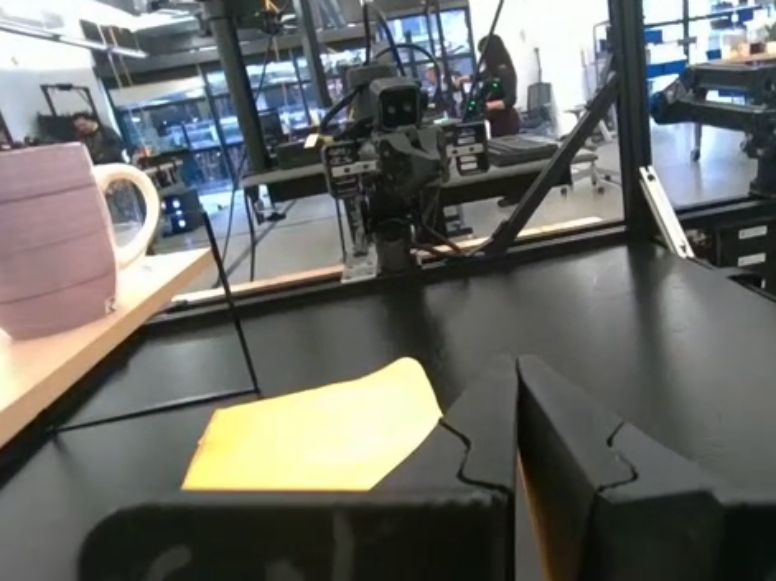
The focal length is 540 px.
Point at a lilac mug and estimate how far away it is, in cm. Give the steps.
Position in the image: (30, 259)
Endpoints: (36, 147), (61, 331)
Size in pixels = √((61 − 36)² + (331 − 147)²) = 186 px
Real size ≈ 10.3 cm
Distance from the camera = focal length × real size ÷ size in pixels = 540 × 10.3 ÷ 186 = 29.9 cm
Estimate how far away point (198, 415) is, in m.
0.484
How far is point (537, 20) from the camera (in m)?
4.417
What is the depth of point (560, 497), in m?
0.072
